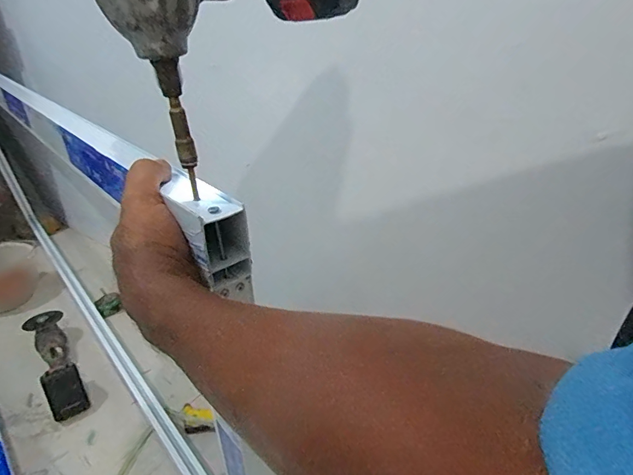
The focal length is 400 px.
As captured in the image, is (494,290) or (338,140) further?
(338,140)

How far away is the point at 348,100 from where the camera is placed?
32.20 inches

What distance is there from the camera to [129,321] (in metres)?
1.269

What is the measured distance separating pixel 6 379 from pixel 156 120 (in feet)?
4.273

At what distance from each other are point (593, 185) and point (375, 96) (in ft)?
1.346

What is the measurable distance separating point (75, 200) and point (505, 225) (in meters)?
1.638

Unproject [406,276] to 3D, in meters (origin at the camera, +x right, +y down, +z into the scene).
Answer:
(0.178, 0.076, 0.789)

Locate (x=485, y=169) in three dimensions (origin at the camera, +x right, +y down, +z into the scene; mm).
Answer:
(294, -119, 694)

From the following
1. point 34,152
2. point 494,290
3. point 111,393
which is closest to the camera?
point 494,290

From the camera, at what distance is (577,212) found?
0.630 meters

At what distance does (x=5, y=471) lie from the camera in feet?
2.625

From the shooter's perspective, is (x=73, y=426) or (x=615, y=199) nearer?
(x=615, y=199)

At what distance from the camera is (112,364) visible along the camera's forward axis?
110.4 cm

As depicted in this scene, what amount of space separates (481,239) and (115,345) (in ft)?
3.439

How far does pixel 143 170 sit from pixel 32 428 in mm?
964

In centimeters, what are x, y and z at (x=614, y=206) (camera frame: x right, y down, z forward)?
(45.2, -4.8, 60.5)

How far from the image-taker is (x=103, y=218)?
1.632 m

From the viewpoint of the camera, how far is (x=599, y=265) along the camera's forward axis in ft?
2.080

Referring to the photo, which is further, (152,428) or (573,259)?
(152,428)

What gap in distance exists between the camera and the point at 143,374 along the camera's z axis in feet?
3.564

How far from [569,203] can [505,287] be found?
6.90 inches

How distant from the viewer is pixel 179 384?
3.427 feet

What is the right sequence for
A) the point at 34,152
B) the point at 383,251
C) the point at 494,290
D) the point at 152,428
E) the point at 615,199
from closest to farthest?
the point at 615,199 → the point at 494,290 → the point at 383,251 → the point at 152,428 → the point at 34,152
